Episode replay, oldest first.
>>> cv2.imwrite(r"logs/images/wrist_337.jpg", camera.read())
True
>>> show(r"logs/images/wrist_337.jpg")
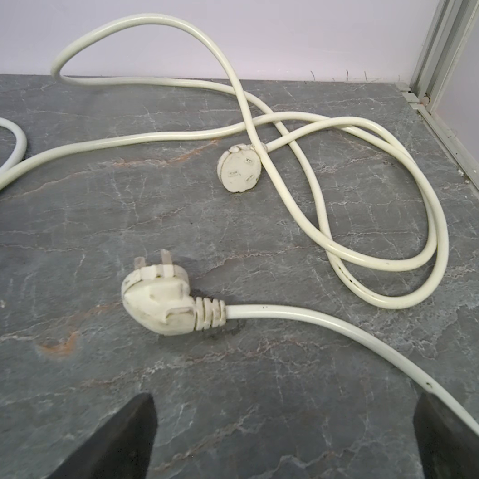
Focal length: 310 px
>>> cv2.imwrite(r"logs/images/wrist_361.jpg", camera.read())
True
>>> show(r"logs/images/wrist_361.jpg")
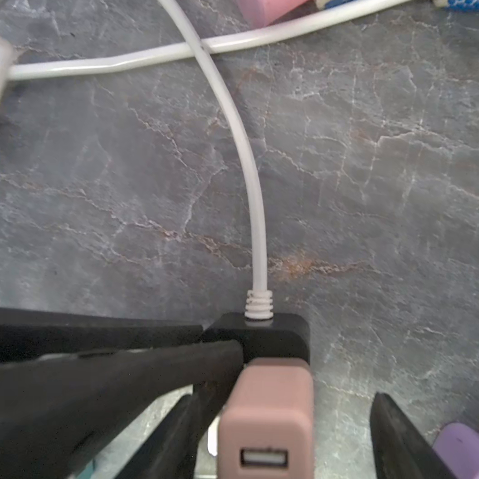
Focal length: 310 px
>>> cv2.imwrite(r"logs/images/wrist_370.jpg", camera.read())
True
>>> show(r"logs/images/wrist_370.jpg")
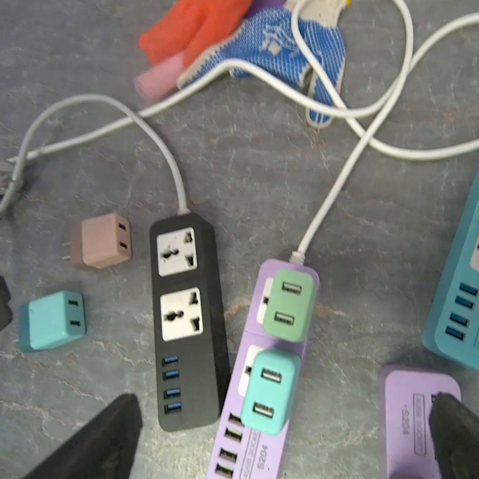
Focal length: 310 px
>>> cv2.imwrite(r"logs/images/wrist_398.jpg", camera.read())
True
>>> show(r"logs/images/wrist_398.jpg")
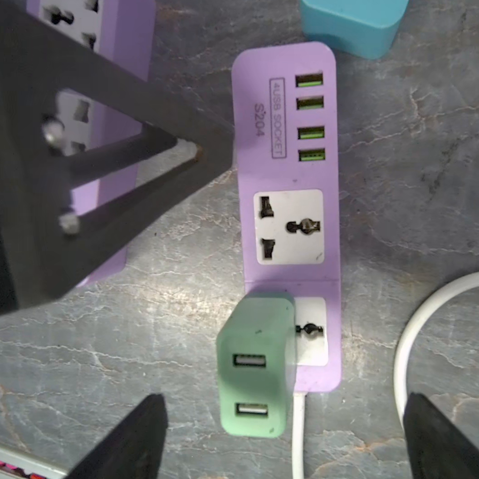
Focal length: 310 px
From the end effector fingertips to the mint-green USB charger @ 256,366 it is 21 mm.
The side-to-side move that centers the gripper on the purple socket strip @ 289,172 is 5 mm to the right.
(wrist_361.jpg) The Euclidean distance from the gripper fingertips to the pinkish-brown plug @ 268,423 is 15 mm.
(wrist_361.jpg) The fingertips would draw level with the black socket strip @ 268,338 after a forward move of 34 mm.
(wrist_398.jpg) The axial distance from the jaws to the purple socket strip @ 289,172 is 81 mm.
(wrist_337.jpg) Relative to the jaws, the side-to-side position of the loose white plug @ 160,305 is 62 mm to the left.
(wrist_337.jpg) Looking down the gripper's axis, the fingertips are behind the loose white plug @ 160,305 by 64 mm.
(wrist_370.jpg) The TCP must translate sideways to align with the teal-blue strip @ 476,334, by 135 mm to the right.
